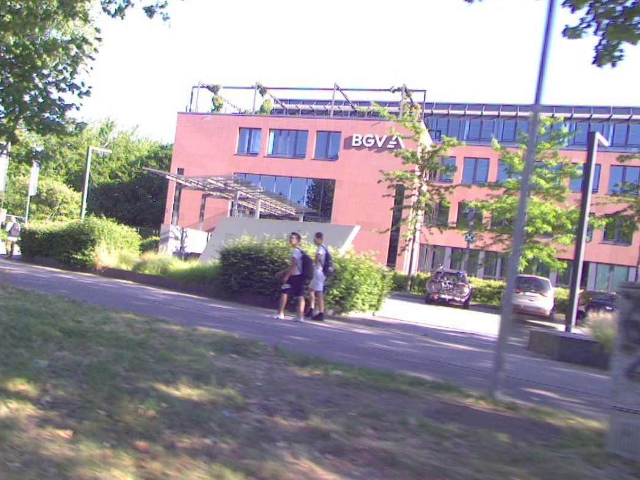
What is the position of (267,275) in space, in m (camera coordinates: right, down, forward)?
(-1.32, 0.84, 14.63)

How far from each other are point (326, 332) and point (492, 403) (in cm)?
511

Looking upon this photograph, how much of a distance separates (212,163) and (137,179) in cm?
1890

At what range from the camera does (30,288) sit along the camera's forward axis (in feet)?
39.1

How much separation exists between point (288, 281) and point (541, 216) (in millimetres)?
20100

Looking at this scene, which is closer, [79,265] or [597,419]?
[597,419]

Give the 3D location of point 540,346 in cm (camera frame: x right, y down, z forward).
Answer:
(478, 224, 1329)

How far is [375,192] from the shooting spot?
47401 millimetres

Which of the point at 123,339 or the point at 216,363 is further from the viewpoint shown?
the point at 123,339

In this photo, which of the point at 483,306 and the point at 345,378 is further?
the point at 483,306

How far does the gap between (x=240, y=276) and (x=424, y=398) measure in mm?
9546

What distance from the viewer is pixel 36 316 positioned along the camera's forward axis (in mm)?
8549

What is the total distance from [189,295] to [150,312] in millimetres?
5020

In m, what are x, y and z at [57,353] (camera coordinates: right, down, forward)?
(-3.07, 1.27, 6.71)

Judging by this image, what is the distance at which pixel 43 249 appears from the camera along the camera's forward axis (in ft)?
67.0

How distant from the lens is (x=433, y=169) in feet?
106

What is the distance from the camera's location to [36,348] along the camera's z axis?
6.78m

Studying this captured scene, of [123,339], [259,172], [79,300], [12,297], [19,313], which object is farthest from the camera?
[259,172]

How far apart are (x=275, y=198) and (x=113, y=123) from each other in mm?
33771

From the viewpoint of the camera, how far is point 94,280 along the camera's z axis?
16.8 meters

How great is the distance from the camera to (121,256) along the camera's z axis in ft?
63.3

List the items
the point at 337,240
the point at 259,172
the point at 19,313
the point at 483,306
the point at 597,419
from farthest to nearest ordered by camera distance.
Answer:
the point at 259,172, the point at 483,306, the point at 337,240, the point at 19,313, the point at 597,419

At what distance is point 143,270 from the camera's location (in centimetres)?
1762
